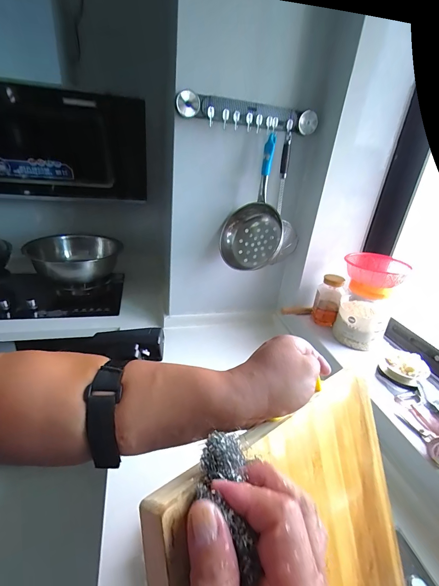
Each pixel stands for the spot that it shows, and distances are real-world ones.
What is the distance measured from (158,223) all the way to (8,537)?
4.675ft

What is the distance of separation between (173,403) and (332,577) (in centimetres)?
23.0

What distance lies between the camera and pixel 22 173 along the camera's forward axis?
120.2cm

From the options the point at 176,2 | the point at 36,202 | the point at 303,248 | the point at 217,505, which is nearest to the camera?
the point at 217,505

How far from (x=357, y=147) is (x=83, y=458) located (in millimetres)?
948

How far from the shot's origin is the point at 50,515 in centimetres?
117.4

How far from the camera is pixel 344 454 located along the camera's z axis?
1.156 ft

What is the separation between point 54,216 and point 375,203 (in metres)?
1.358

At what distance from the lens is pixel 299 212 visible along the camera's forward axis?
3.249 ft

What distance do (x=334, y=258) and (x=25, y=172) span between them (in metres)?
1.259

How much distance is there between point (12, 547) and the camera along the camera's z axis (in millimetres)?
1088

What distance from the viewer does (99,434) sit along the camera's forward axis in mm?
239

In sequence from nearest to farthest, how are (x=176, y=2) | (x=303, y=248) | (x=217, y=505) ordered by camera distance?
1. (x=217, y=505)
2. (x=176, y=2)
3. (x=303, y=248)

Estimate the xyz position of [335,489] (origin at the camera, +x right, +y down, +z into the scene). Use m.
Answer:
(0.125, 0.212, 0.316)

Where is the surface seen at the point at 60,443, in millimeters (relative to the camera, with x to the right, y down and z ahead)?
(-127, 120, 235)

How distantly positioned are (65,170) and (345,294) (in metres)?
1.181

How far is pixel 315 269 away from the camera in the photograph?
103.6cm

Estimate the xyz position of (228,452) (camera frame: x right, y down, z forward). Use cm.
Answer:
(0.6, 10.0, 18.5)

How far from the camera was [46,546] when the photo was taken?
3.659 feet

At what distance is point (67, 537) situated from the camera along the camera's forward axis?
1144mm

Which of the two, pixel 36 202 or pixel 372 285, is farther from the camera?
pixel 36 202

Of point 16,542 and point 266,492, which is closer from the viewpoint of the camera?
point 266,492
